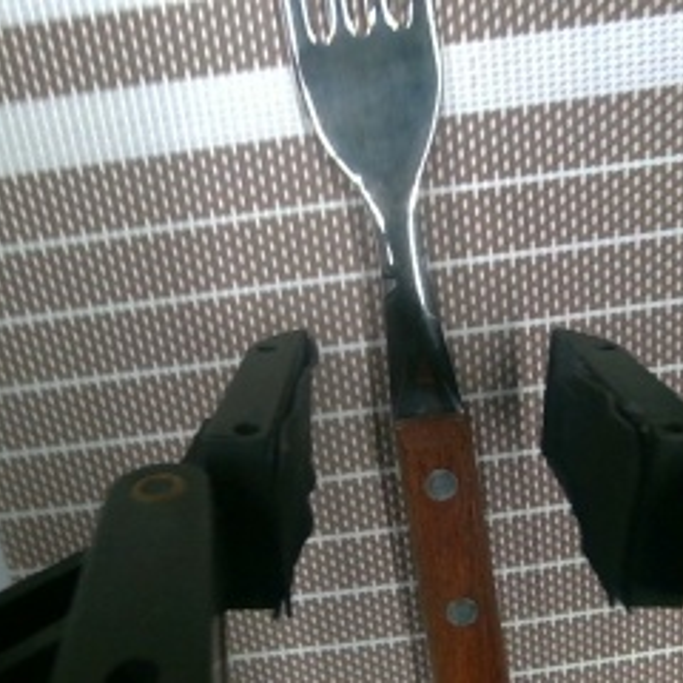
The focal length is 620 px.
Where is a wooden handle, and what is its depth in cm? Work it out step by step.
Location: (448, 536)
Edge pixels: (415, 556), (488, 545)
Size in the image = √((488 - 415)² + (556 - 545)²) = 74 px
Physical size ≈ 1.3 cm
Distance = focal length · physical size / size in the image = 620 · 1.3 / 74 = 10.9 cm
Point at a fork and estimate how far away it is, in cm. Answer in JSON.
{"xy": [368, 64], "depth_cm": 9.9}
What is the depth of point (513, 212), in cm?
10.8
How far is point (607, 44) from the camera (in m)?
0.10
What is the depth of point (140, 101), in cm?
10.1
